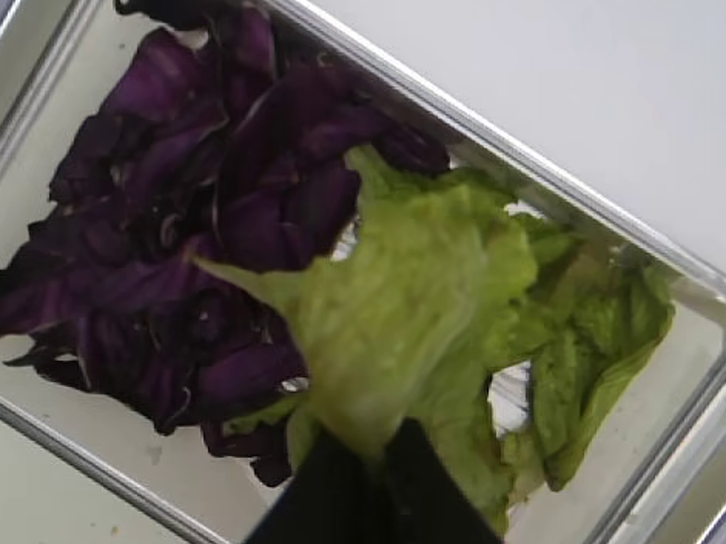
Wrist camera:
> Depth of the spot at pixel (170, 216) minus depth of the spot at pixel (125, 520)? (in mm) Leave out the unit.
-41
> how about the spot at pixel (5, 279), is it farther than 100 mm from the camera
yes
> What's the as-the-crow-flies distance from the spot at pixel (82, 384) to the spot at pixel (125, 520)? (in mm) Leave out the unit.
59
